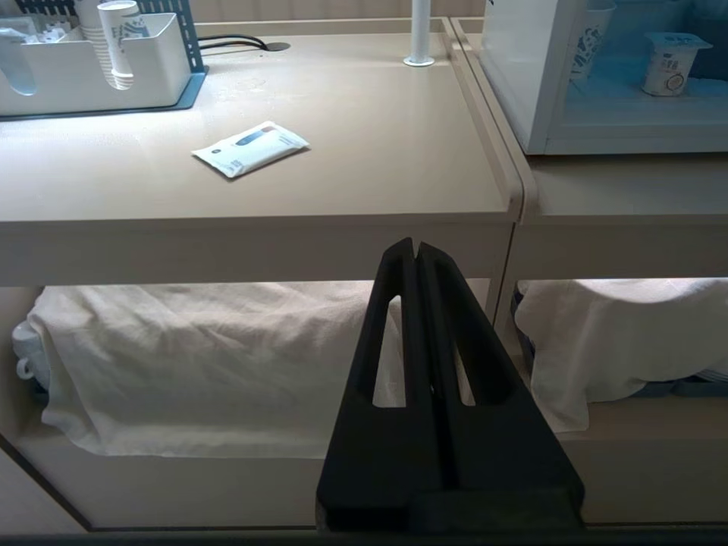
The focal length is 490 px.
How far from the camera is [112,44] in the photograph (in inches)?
27.98

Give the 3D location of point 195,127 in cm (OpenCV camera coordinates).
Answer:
(-24.3, -20.9, 71.9)

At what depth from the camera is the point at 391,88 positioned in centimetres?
81.2

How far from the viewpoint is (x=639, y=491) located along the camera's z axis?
38.87 inches

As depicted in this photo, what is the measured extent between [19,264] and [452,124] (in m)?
0.577

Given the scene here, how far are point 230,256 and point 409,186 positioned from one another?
22.1 cm

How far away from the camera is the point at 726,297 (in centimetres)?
78.8

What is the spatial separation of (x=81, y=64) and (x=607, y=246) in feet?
2.460

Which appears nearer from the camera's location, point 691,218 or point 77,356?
point 691,218

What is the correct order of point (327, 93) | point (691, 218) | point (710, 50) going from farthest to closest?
point (327, 93), point (710, 50), point (691, 218)

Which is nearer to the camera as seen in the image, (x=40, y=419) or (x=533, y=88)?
(x=533, y=88)

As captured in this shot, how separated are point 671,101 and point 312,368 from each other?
65.0cm

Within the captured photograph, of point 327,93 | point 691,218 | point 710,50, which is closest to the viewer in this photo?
point 691,218

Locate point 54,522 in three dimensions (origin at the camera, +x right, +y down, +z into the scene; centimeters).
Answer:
(-66.8, 53.9, 106.8)

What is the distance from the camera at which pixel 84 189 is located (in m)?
0.595

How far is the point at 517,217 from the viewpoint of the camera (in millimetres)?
539

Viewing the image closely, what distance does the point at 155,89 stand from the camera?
2.462 feet

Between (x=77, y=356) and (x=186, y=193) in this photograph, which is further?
(x=77, y=356)

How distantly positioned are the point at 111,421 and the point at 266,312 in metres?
0.356

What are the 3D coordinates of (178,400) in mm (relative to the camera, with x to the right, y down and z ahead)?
(-336, 230, 898)

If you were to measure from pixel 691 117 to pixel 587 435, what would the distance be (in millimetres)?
556

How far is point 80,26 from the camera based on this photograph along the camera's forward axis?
29.75 inches

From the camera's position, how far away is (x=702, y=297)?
2.592ft
